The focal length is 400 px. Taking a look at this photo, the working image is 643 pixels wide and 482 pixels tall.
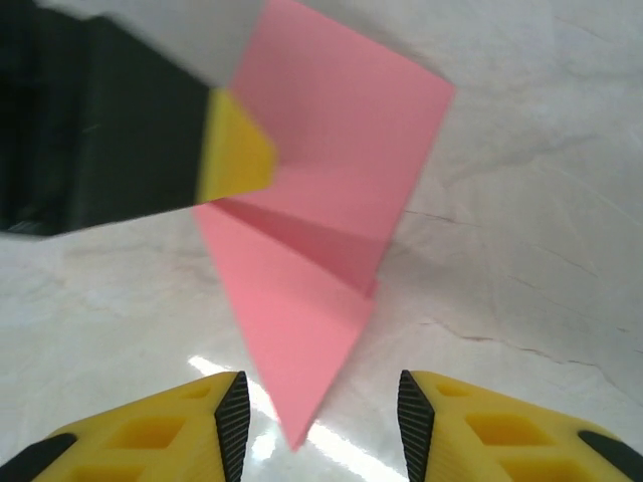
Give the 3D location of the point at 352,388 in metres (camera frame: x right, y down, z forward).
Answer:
(0.017, 0.069, 0.187)

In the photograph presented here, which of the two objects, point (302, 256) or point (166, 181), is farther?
point (302, 256)

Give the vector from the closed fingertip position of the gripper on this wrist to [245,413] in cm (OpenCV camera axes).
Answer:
(-1.8, 0.5, 0.0)

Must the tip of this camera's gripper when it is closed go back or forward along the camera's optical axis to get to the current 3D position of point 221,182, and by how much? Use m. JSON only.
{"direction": "forward", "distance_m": 0.030}

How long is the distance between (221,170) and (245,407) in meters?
0.069

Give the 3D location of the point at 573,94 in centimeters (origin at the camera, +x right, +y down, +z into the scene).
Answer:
(11.2, -6.4, 17.0)

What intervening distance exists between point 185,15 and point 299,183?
0.136 meters

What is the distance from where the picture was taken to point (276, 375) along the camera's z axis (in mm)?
197

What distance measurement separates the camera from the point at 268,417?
7.82 inches

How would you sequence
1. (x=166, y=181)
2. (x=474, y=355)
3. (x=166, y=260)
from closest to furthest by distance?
(x=166, y=181), (x=474, y=355), (x=166, y=260)

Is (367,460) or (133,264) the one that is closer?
(367,460)

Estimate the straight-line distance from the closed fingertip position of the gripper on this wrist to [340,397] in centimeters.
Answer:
10.4

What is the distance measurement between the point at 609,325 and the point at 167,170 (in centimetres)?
17.6

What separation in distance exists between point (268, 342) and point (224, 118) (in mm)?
119

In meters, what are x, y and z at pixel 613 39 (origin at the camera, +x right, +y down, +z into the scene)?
(0.127, -0.087, 0.168)

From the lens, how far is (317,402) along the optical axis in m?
0.191

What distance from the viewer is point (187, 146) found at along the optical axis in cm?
11.5

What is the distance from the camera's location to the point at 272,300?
0.660 feet

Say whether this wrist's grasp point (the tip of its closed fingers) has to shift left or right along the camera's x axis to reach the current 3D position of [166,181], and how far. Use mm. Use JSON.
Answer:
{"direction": "left", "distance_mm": 45}

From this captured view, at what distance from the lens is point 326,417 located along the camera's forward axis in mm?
190

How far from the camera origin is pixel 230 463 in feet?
0.260

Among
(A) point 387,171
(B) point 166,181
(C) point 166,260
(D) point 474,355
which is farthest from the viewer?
(C) point 166,260

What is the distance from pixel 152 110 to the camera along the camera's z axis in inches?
4.31

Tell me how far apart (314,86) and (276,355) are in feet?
0.463

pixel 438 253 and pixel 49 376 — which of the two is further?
pixel 49 376

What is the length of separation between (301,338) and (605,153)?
0.516ft

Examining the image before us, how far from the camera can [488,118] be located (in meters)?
0.180
